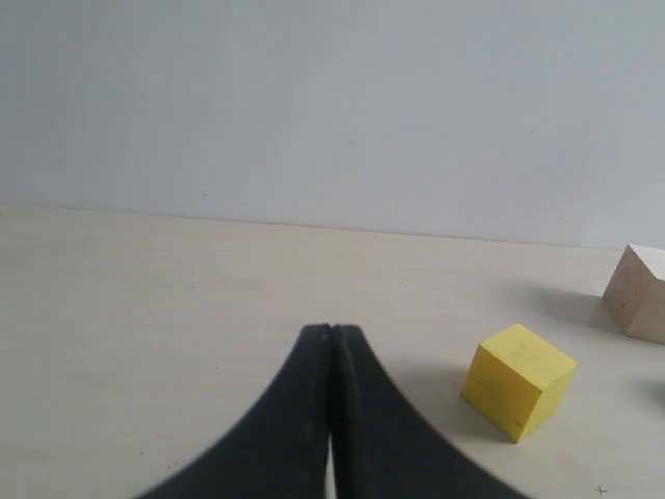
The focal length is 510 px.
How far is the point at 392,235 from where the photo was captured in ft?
2.310

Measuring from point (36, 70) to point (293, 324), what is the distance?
38.5cm

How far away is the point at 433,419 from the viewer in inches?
16.81

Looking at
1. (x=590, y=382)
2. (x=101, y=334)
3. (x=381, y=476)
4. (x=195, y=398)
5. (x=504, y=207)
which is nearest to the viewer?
(x=381, y=476)

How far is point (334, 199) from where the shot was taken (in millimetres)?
672

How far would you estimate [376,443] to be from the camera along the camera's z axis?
0.233 ft

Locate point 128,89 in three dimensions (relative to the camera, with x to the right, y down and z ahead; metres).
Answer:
(-0.225, -0.152, 0.573)

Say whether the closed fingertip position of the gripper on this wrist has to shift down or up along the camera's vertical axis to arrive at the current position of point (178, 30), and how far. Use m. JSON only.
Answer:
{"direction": "up", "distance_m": 0.241}

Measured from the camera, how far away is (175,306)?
0.500 metres

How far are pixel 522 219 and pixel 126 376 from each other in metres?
0.552

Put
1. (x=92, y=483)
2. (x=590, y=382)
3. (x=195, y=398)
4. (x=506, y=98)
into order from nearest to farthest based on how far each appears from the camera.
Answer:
(x=92, y=483), (x=195, y=398), (x=590, y=382), (x=506, y=98)

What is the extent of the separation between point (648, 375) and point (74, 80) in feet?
2.220

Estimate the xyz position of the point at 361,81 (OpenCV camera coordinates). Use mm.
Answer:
(36, -170, 601)

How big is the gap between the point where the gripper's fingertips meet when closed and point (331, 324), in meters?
0.399

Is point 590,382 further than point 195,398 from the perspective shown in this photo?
Yes

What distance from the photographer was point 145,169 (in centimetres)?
62.0

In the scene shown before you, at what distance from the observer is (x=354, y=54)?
58.5 cm

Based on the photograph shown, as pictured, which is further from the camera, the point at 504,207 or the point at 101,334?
the point at 504,207

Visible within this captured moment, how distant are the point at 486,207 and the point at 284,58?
1.116 feet

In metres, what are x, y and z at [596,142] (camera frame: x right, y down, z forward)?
(0.352, -0.110, 0.682)

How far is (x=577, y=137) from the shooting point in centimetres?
67.5

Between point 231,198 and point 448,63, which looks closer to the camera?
point 448,63

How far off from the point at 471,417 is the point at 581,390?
5.08 inches

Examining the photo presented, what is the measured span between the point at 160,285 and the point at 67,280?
0.088 metres

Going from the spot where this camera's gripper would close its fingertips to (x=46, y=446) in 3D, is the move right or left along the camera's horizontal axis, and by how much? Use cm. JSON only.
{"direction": "left", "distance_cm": 19.5}

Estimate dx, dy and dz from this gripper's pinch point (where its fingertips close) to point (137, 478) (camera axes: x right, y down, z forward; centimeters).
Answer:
(-12.9, 13.5, 22.2)

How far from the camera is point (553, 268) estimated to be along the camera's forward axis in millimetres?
693
